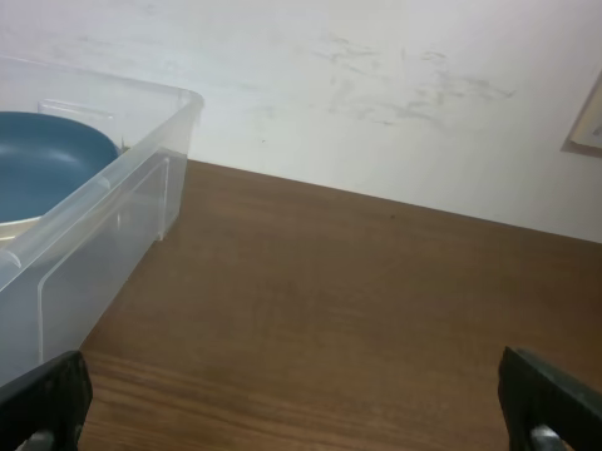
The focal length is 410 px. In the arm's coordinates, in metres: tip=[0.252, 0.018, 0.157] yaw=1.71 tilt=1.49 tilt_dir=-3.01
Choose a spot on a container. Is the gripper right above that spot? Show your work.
Container: at (30, 300)
Spot straight below the gripper: below the picture
Error right in the picture ≈ -0.117 m
Error up in the picture ≈ 0.092 m
Picture right, in the arm's axes = (cos(yaw), sin(yaw)) = (cos(1.71), sin(1.71)) = (-0.139, 0.990)
Picture up, in the arm's axes = (-sin(yaw), cos(yaw)) = (-0.990, -0.139)
Move = error right × picture right + error up × picture up = -0.117 × (-0.139, 0.990) + 0.092 × (-0.990, -0.139) = (-0.075, -0.129) m
Goal = tip + move = (0.252, 0.018) + (-0.075, -0.129) = (0.177, -0.111) m
Distance to move = √((-0.075)² + (-0.129)²) = 0.149 m
Lined up (within 0.02 m)? 0.149 ≥ 0.02, so no
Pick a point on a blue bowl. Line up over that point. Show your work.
Blue bowl: at (19, 157)
Spot straight below the gripper: below the picture
Error right in the picture ≈ -0.269 m
Error up in the picture ≈ 0.339 m
Picture right, in the arm's axes = (cos(yaw), sin(yaw)) = (cos(1.71), sin(1.71)) = (-0.139, 0.990)
Picture up, in the arm's axes = (-sin(yaw), cos(yaw)) = (-0.990, -0.139)
Move = error right × picture right + error up × picture up = -0.269 × (-0.139, 0.990) + 0.339 × (-0.990, -0.139) = (-0.298, -0.313) m
Goal = tip + move = (0.252, 0.018) + (-0.298, -0.313) = (-0.046, -0.295) m
Distance to move = √((-0.298)² + (-0.313)²) = 0.432 m
Lined up before the move (within 0.02 m)? 0.432 ≥ 0.02, so no
